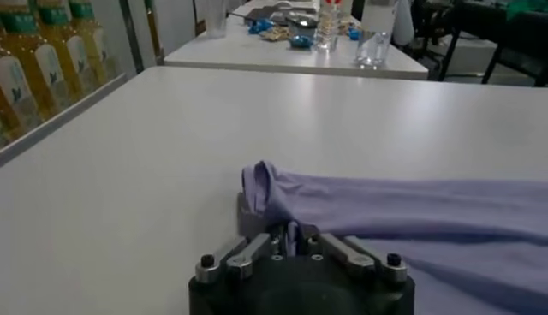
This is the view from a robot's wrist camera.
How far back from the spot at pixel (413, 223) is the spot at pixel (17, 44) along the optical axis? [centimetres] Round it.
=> 19 cm
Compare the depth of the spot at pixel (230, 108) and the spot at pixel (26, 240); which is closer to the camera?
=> The spot at pixel (26, 240)
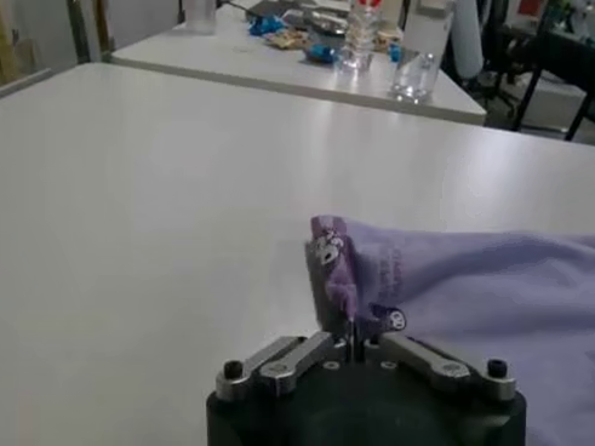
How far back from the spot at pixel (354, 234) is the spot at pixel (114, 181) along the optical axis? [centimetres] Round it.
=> 5 cm
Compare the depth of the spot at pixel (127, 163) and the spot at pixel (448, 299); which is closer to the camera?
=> The spot at pixel (448, 299)
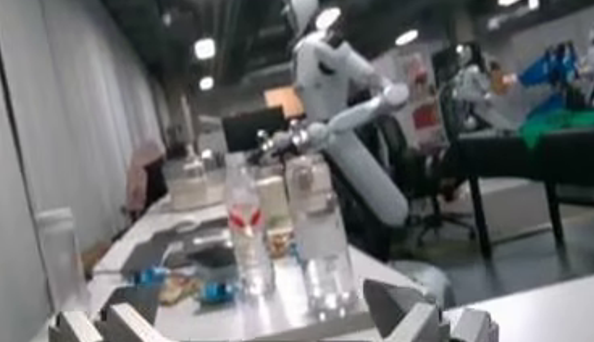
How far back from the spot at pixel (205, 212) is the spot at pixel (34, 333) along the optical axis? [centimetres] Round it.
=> 47 cm
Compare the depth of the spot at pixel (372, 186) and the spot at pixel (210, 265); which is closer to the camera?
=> The spot at pixel (210, 265)
